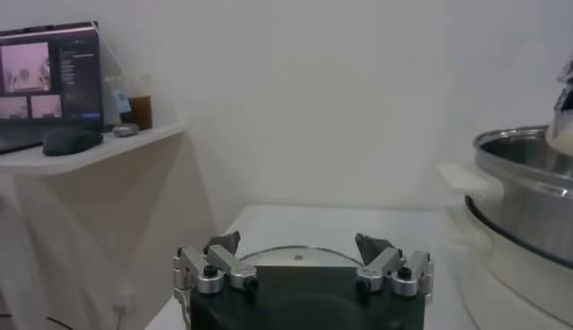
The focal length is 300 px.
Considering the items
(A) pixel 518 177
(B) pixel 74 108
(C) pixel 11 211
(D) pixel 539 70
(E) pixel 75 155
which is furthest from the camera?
(C) pixel 11 211

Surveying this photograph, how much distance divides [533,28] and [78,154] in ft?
2.776

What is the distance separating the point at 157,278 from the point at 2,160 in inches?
22.43

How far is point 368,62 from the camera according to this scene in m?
0.614

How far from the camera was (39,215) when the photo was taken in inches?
38.54

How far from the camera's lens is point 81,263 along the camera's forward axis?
99.5 centimetres

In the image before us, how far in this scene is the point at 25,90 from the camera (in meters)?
0.775

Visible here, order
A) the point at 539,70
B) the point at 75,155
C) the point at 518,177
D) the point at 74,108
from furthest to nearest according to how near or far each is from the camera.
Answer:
the point at 74,108, the point at 539,70, the point at 75,155, the point at 518,177

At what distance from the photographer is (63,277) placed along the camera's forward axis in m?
1.039

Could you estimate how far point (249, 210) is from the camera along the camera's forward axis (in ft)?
2.398

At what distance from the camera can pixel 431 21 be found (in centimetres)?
56.7

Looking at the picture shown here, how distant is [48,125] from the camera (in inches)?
30.01

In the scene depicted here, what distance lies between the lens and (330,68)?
0.635m

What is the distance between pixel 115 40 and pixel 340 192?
2.229 feet

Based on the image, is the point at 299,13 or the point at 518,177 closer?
the point at 518,177

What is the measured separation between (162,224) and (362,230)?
1.920 ft

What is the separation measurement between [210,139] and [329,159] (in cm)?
30.3

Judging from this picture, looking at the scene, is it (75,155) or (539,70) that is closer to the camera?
(75,155)

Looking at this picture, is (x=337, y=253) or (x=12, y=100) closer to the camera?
(x=337, y=253)

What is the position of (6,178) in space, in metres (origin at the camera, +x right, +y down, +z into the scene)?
(-0.934, 0.038, 0.968)

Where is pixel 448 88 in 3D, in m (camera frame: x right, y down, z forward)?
(0.324, -0.157, 0.592)

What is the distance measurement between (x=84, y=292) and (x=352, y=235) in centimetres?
100.8

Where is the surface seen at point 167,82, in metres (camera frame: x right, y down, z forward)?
(-0.301, -0.209, 0.735)
